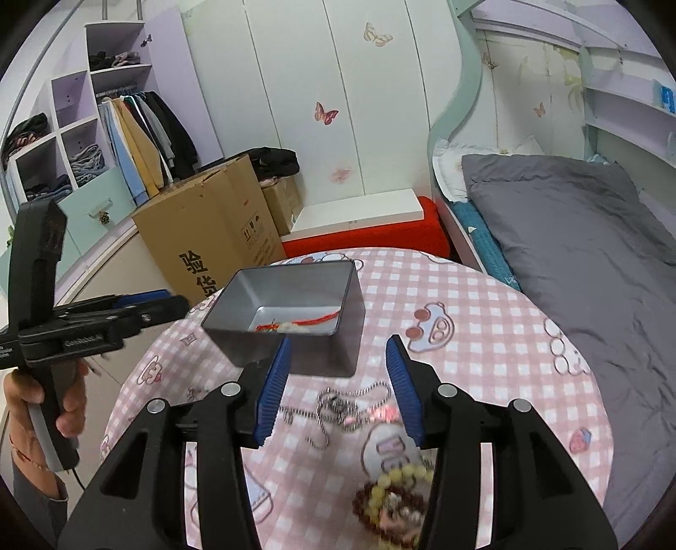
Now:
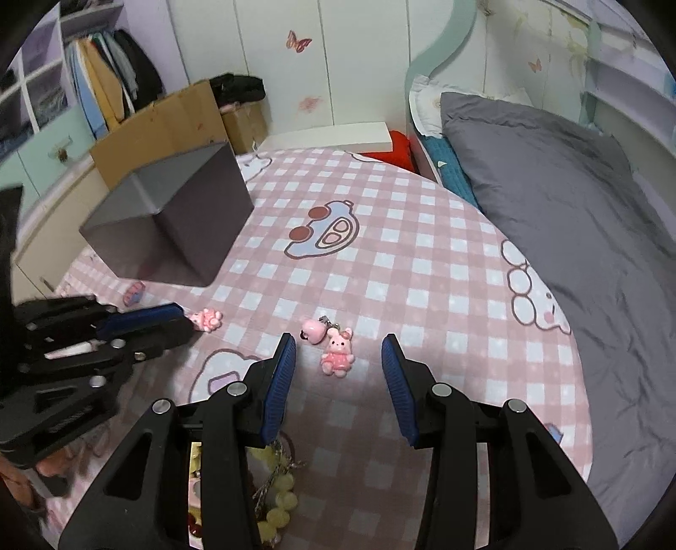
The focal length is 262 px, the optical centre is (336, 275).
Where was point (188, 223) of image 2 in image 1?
[345, 336]
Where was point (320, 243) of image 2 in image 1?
[431, 341]
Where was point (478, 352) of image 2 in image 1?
[538, 398]
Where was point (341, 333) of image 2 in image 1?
hidden
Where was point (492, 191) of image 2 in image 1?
[521, 253]
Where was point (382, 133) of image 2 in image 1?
[411, 200]
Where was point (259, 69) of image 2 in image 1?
[291, 141]
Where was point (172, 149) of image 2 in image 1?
[223, 225]
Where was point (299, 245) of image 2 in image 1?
[416, 342]
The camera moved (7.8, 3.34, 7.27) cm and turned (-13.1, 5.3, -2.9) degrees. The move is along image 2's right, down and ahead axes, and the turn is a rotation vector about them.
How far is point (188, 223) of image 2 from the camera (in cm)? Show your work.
Match in image 1: (345, 336)
Lens distortion: too large to triangulate
Estimated depth ≈ 14.1 cm
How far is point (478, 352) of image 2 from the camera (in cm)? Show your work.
Match in image 1: (538, 398)
Lens distortion: too large to triangulate
Estimated depth ≈ 11.6 cm
